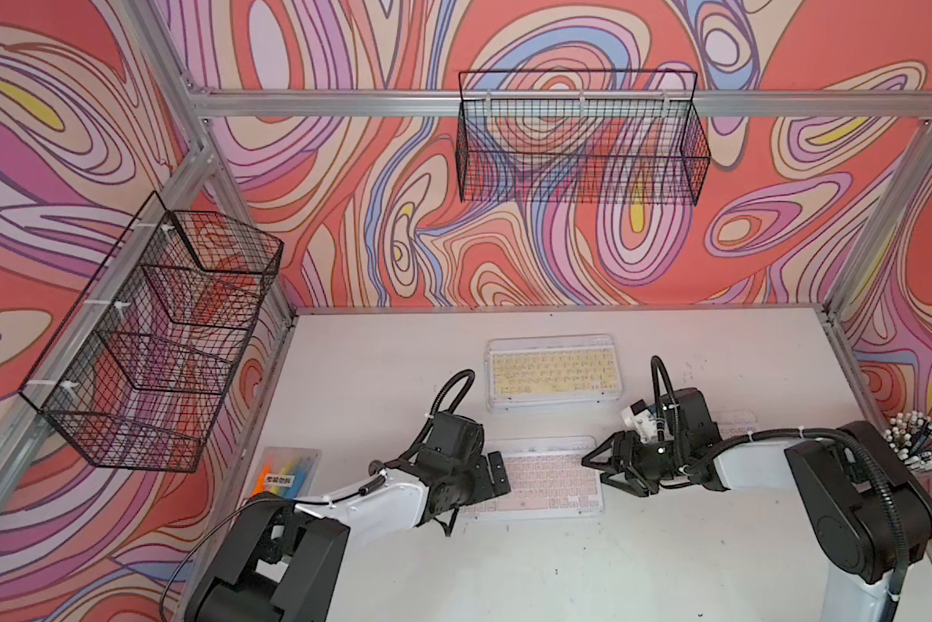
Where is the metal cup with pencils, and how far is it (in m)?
(921, 440), 0.844 m
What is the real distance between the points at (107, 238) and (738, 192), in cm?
98.7
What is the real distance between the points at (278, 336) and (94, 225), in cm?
52.7
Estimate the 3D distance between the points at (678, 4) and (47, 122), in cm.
82.4
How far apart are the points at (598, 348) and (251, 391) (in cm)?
69.4
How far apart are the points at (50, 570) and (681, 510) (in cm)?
84.4
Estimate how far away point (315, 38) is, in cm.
85.1
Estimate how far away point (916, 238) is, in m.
1.023
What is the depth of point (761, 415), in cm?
105.6
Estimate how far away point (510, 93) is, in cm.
90.5
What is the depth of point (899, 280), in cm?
105.2
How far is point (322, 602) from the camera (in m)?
0.477
